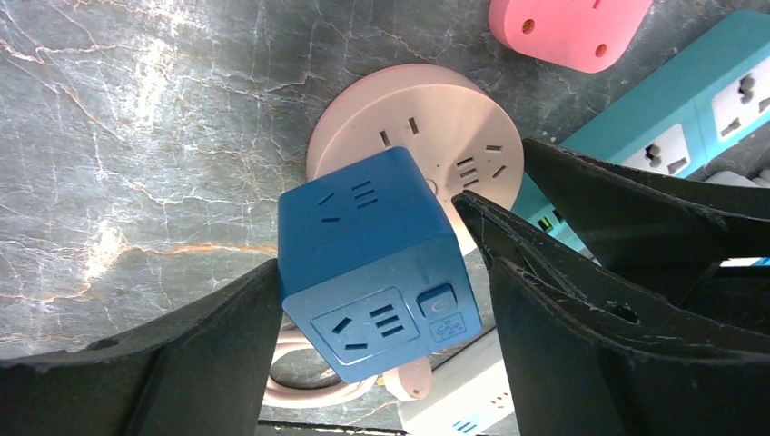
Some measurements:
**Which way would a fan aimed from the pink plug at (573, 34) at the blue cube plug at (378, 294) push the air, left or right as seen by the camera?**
left

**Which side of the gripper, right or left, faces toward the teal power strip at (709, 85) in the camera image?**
right

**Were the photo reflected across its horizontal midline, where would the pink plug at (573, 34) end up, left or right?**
right

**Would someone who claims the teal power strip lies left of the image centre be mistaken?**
yes

